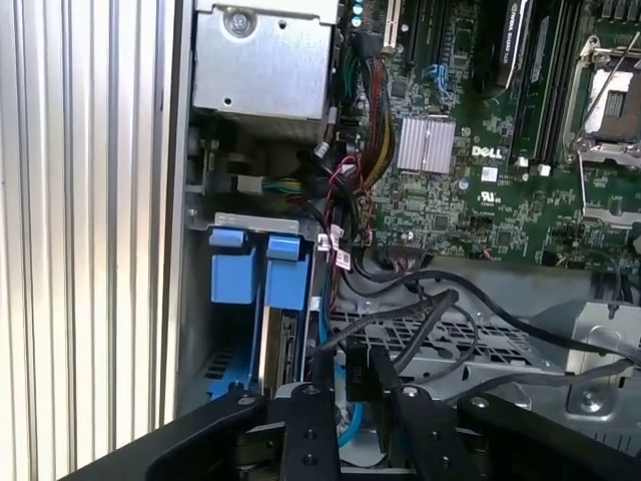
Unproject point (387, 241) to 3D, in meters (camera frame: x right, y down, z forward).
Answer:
(0.058, -0.004, 0.345)

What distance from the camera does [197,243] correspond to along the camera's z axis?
22.3 cm

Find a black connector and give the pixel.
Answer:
[358,367]

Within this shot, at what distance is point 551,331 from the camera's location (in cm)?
29.4

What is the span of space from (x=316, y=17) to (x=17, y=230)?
0.34m

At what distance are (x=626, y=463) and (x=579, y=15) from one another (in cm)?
36.3

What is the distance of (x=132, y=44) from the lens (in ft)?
1.12

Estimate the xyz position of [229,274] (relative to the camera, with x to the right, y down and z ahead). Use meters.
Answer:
(-0.048, 0.015, 0.211)

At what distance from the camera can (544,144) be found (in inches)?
12.55

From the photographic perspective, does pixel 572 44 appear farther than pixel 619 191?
No

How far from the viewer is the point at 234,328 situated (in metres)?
0.35

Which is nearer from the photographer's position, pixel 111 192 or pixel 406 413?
pixel 406 413

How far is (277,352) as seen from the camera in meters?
0.22

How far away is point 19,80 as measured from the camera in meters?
0.34

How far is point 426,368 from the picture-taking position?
0.28 meters

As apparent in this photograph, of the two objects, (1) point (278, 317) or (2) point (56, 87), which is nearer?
(1) point (278, 317)

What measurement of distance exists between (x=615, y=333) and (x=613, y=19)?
248 millimetres

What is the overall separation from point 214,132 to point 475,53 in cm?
21.9
